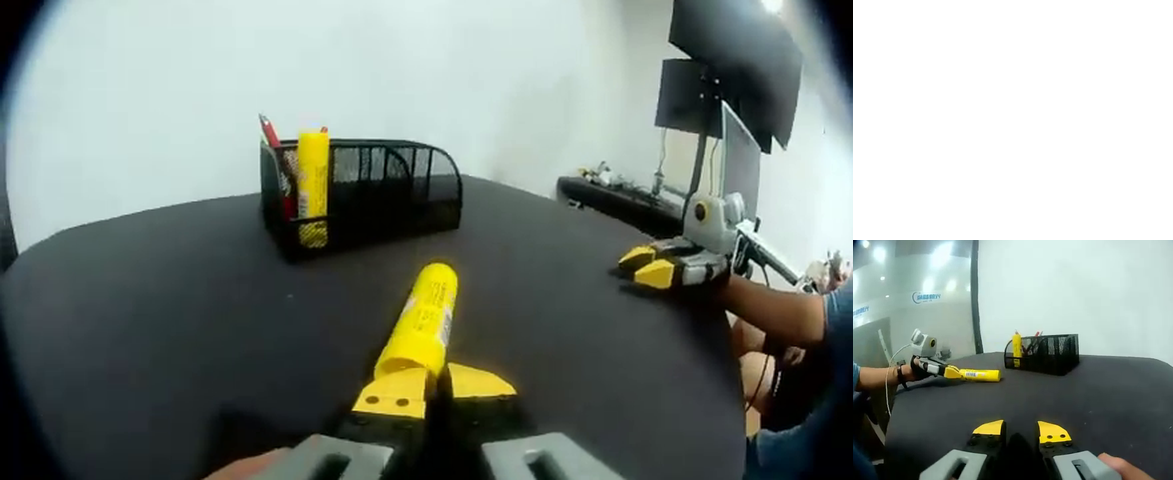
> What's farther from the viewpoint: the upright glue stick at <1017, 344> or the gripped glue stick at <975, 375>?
The upright glue stick.
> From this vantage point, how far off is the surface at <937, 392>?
About 27.4 centimetres.
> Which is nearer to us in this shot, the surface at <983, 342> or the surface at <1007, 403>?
The surface at <1007, 403>.
